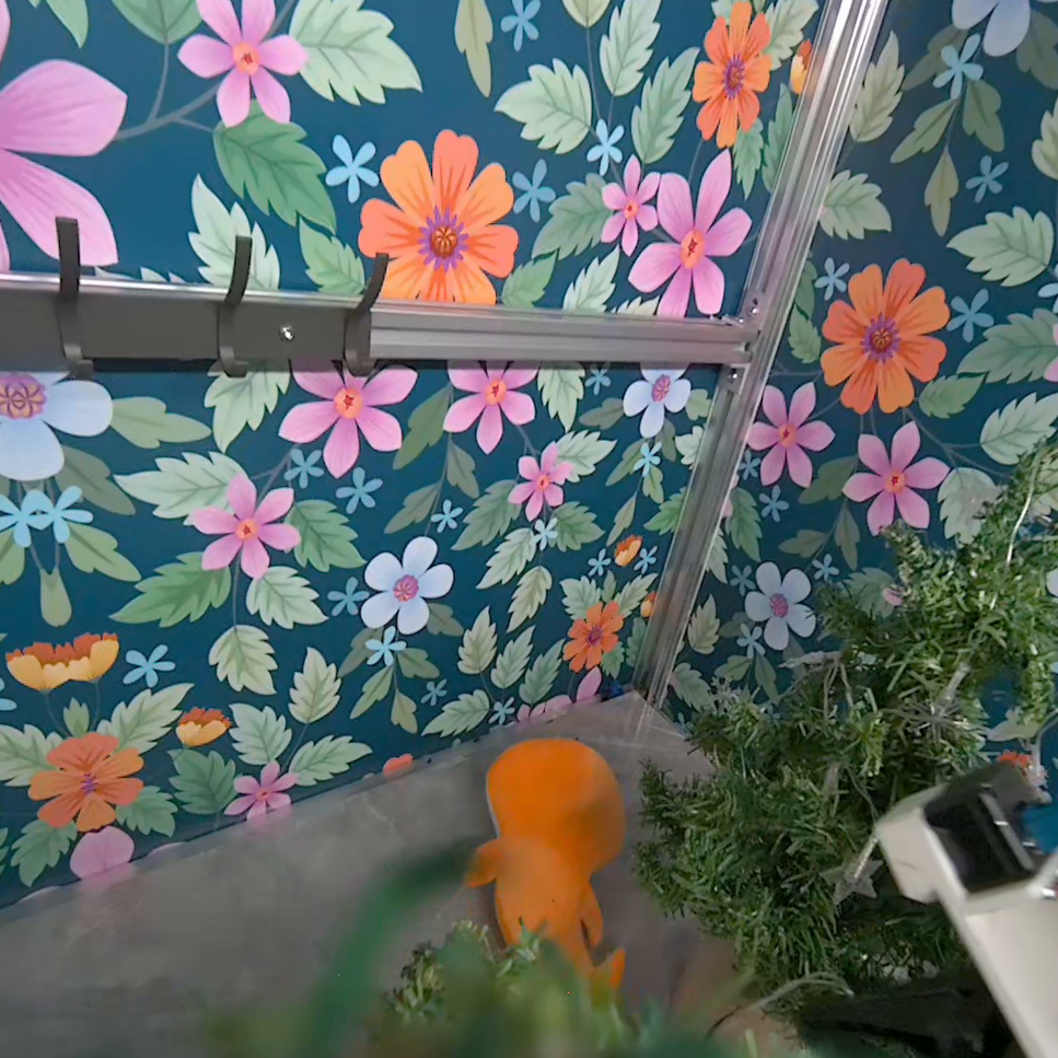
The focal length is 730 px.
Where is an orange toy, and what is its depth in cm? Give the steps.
Pixel: (557, 804)
Opposite edges: (473, 862), (606, 864)
Size in the image = sqrt((606 - 473)**2 + (864 - 862)**2) = 133 px
Physical size ~ 11.1 cm
Distance = focal length * physical size / size in the image = 730 * 11.1 / 133 = 60.9 cm
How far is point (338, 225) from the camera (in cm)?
45.0
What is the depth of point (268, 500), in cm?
51.5
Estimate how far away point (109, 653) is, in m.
0.499
